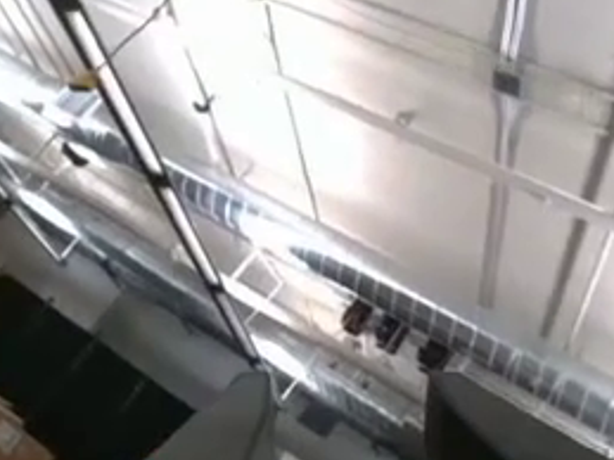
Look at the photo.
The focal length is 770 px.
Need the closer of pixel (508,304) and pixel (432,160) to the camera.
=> pixel (432,160)
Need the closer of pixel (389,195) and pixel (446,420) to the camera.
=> pixel (446,420)
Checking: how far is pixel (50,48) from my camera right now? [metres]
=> 5.02 m
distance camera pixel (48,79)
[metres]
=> 5.35 m
